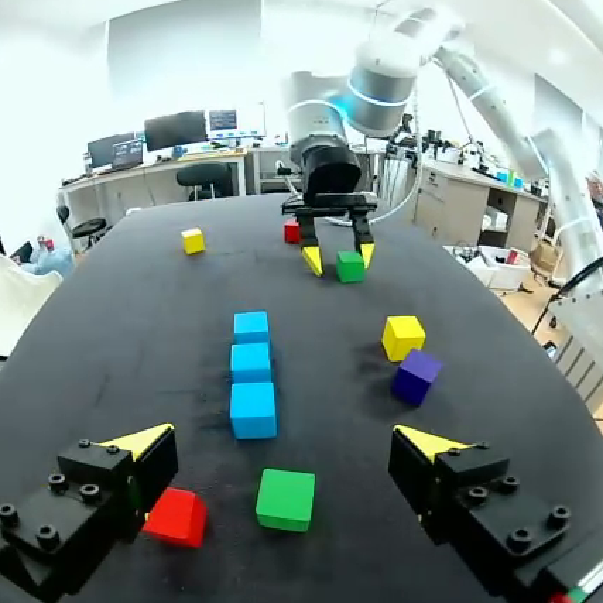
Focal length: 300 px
Operator: Tell me how wide the blue cube at pixel (254,420) is. [cm]
Robot: 3.0
Operator: Find the depth of the yellow cube at pixel (404,335). [cm]
Robot: 25.2
Operator: Please determine how far apart the blue cube at pixel (254,420) and the green cube at pixel (285,492) are. [cm]
Robot: 5.8
Operator: Could you work out the distance between the red cube at pixel (175,520) and the yellow cube at pixel (404,335) (cm)?
Robot: 23.0
